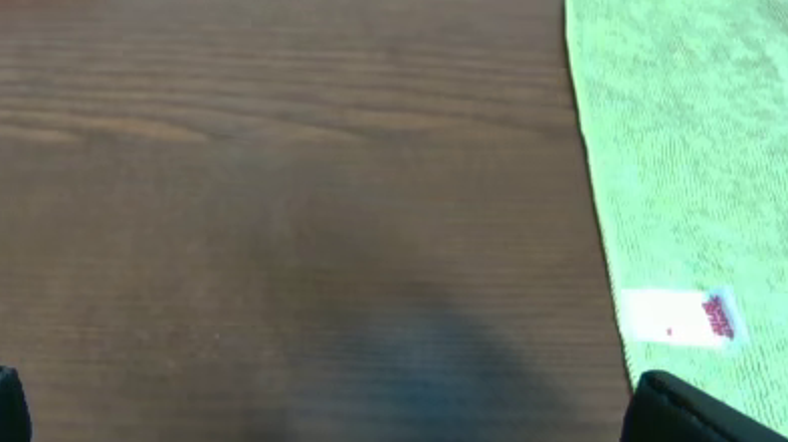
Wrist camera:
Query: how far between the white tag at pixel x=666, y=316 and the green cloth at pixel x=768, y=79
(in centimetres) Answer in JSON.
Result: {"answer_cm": 18.3}
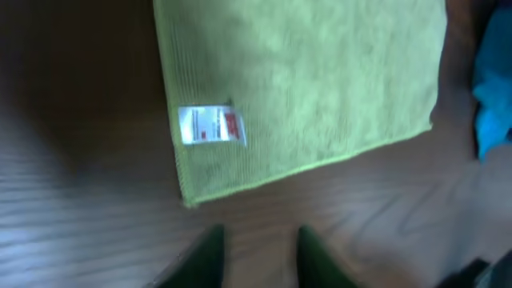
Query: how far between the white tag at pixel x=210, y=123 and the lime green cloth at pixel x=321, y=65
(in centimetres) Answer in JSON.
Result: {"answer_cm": 9.8}
